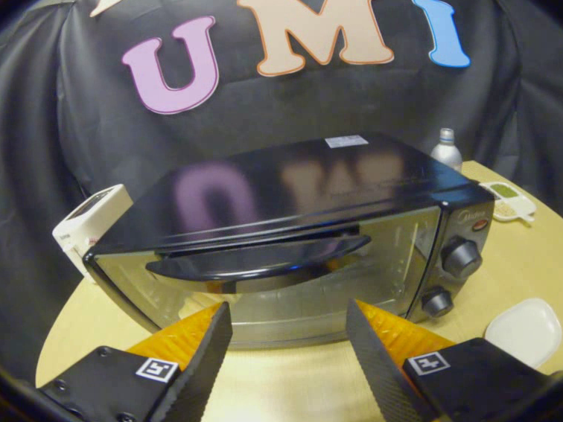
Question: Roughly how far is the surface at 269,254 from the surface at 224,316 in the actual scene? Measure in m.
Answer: roughly 0.053 m

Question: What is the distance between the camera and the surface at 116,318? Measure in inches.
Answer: Roughly 11.4 in from the viewpoint.

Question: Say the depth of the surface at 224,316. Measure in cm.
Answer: Roughly 12.7 cm from the viewpoint.

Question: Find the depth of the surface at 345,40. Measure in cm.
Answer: About 42.7 cm.

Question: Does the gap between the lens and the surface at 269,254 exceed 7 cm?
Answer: Yes

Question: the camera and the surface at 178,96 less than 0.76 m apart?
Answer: Yes

